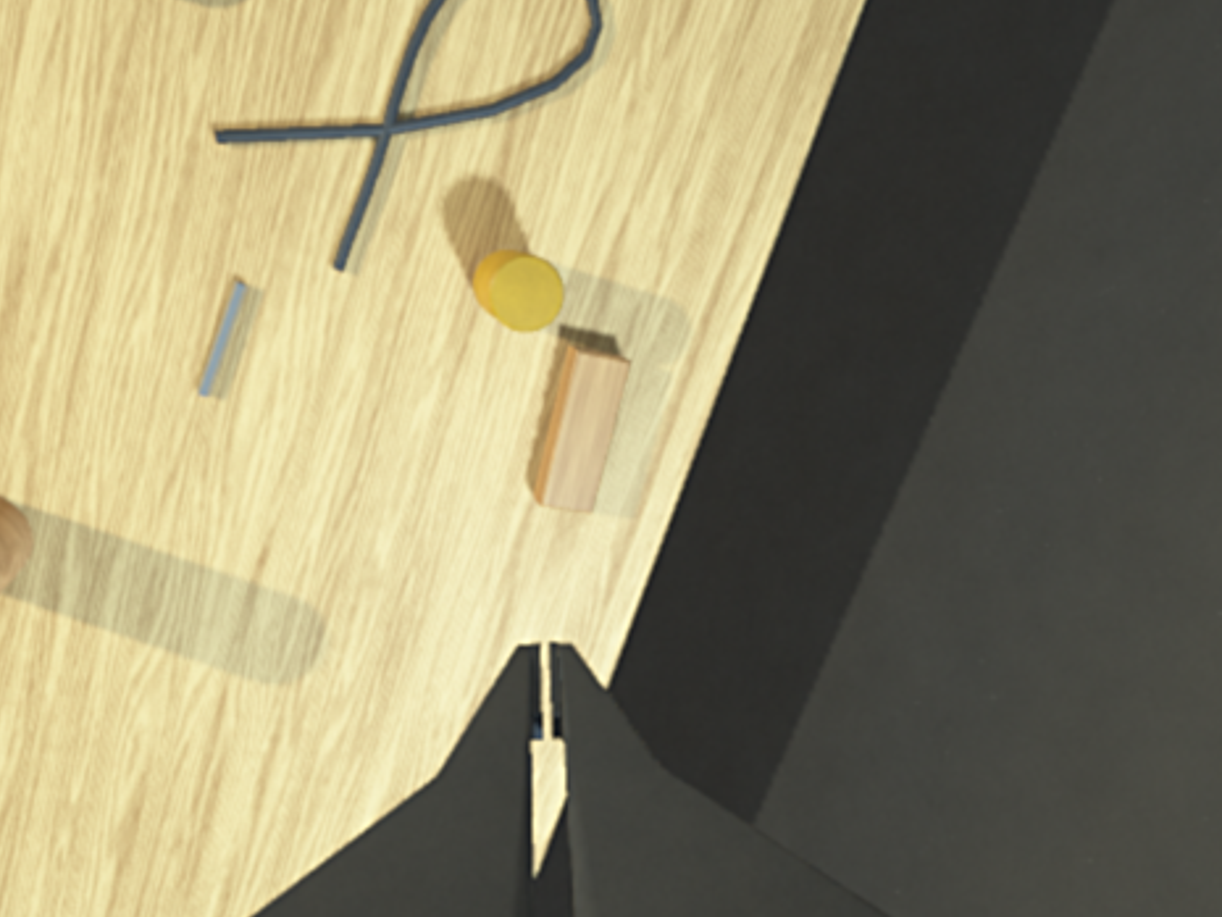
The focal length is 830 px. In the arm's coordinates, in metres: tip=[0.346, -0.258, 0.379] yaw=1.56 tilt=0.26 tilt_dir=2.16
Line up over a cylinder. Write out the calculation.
Cylinder: at (519, 290)
Where the gripper would land: (401, 343)
Error right in the picture ~ 0.051 m
Error up in the picture ~ 0.028 m
Picture right, in the arm's axes = (cos(yaw), sin(yaw)) = (cos(1.56), sin(1.56)) = (0.011, 1.000)
Picture up, in the arm's axes = (-sin(yaw), cos(yaw)) = (-1.000, 0.011)
Move = error right * picture right + error up * picture up = 0.051 * (0.011, 1.000) + 0.028 * (-1.000, 0.011) = (-0.027, 0.051) m
New position = tip + move = (0.346, -0.258) + (-0.027, 0.051) = (0.319, -0.207) m
Length of the move = sqrt((-0.027)**2 + 0.051**2) = 0.058 m
Already lined up (within 0.02 m)? 0.058 >= 0.02, so no
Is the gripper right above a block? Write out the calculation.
Block: at (582, 429)
Where the gripper would land: (401, 343)
Error right in the picture ~ 0.088 m
Error up in the picture ~ -0.047 m
Picture right, in the arm's axes = (cos(yaw), sin(yaw)) = (cos(1.56), sin(1.56)) = (0.011, 1.000)
Picture up, in the arm's axes = (-sin(yaw), cos(yaw)) = (-1.000, 0.011)
Move = error right * picture right + error up * picture up = 0.088 * (0.011, 1.000) + (-0.047) * (-1.000, 0.011) = (0.048, 0.087) m
New position = tip + move = (0.346, -0.258) + (0.048, 0.087) = (0.394, -0.171) m
Length of the move = sqrt(0.048**2 + 0.087**2) = 0.099 m
Lined up (within 0.02 m)? 0.099 >= 0.02, so no
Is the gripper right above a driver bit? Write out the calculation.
Driver bit: at (222, 340)
Where the gripper would land: (401, 343)
Error right in the picture ~ -0.082 m
Error up in the picture ~ 0.007 m
Picture right, in the arm's axes = (cos(yaw), sin(yaw)) = (cos(1.56), sin(1.56)) = (0.011, 1.000)
Picture up, in the arm's axes = (-sin(yaw), cos(yaw)) = (-1.000, 0.011)
Move = error right * picture right + error up * picture up = -0.082 * (0.011, 1.000) + 0.007 * (-1.000, 0.011) = (-0.008, -0.082) m
New position = tip + move = (0.346, -0.258) + (-0.008, -0.082) = (0.338, -0.340) m
Length of the move = sqrt((-0.008)**2 + (-0.082)**2) = 0.082 m
Lined up (within 0.02 m)? 0.082 >= 0.02, so no
